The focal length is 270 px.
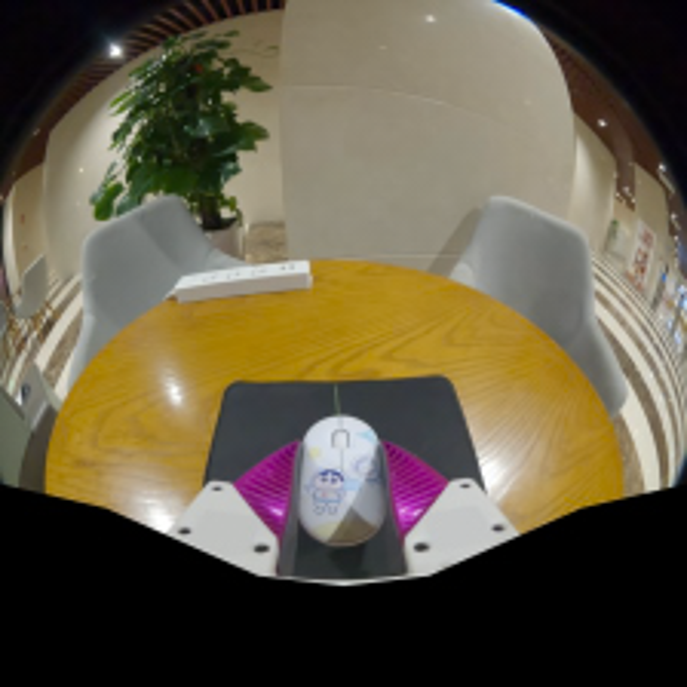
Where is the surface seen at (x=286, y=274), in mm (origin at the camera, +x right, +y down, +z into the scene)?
(-88, -105, 398)

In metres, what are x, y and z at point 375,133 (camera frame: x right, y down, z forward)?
(0.097, -0.638, 0.628)

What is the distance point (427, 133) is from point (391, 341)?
77.8cm

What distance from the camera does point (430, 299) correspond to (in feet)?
1.322

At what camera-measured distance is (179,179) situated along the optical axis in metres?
0.901

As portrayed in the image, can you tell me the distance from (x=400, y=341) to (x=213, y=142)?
1.304 meters

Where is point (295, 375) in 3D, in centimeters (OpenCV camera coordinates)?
(-5.2, 3.6, 28.9)

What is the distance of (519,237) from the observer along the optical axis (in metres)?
0.736

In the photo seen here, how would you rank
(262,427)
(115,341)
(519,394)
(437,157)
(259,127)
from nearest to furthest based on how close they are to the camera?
(262,427)
(519,394)
(115,341)
(437,157)
(259,127)

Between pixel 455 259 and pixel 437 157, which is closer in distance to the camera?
pixel 437 157

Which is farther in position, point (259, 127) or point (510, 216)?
point (259, 127)

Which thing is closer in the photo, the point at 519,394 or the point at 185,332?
the point at 519,394

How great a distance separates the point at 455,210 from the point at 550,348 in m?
0.739

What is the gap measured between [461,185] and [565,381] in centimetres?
81.9

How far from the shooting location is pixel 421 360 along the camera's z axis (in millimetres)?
306

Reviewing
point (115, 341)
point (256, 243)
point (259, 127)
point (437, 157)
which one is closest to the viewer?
point (115, 341)

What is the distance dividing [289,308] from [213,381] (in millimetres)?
155

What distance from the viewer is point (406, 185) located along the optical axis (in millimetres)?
769

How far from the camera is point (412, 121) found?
60.4 centimetres

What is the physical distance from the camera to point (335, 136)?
0.619 meters

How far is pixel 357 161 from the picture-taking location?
27.05 inches

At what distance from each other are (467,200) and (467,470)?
0.974 m

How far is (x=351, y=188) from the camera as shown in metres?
0.749
